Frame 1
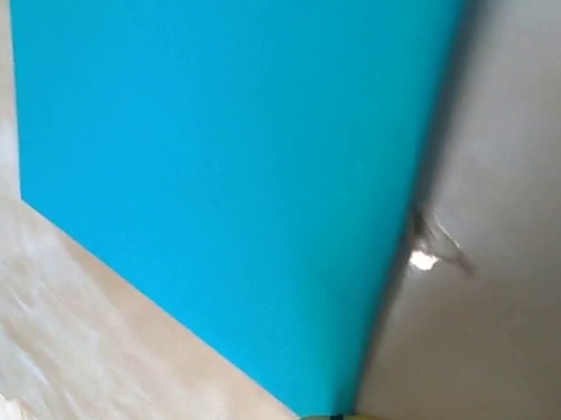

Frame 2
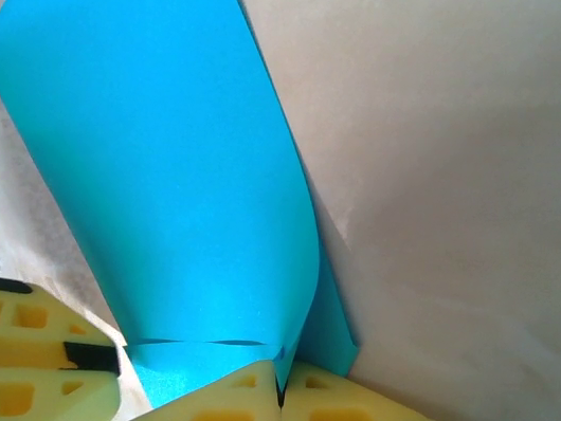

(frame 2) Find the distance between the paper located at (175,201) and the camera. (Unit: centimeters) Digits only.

10.0

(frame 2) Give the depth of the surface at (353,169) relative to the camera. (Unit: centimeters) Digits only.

6.8

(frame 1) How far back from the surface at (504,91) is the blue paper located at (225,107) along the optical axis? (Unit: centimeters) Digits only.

2.8

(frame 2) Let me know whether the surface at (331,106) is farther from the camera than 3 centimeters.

Yes.

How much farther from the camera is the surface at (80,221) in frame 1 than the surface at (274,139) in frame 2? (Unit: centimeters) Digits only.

5.1

